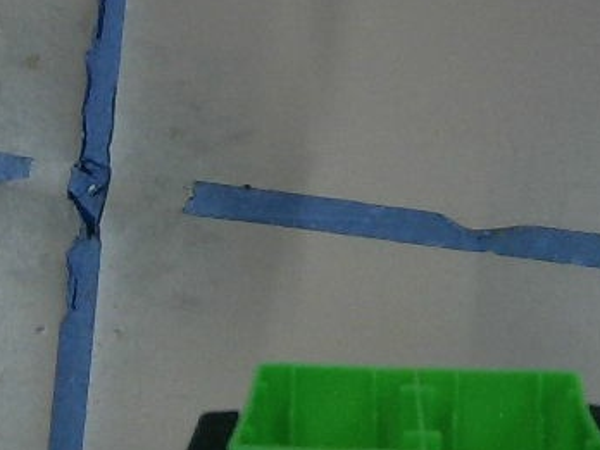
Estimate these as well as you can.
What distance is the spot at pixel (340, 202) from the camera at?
23.4 cm

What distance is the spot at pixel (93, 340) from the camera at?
24.8 cm

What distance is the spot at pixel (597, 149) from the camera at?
22.7 cm

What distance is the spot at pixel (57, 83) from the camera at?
23.1 cm

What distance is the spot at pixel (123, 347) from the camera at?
24.8 cm

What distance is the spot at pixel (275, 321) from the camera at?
24.3 cm

